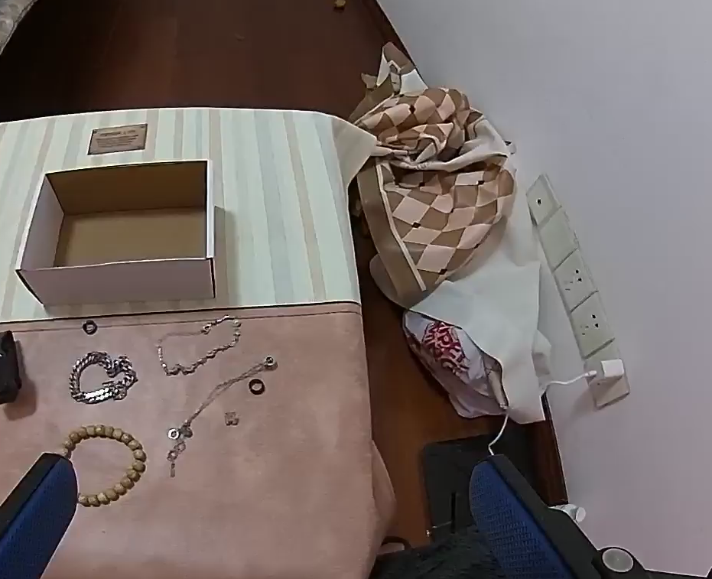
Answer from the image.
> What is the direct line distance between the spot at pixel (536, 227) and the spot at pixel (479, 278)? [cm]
16cm.
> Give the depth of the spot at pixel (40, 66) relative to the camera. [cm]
121cm.
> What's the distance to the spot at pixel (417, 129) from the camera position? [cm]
91cm.
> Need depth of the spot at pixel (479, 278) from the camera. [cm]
89cm.
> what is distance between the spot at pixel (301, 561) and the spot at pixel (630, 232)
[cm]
66cm.
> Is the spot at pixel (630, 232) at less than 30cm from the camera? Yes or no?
No.
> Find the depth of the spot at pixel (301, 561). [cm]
34cm.
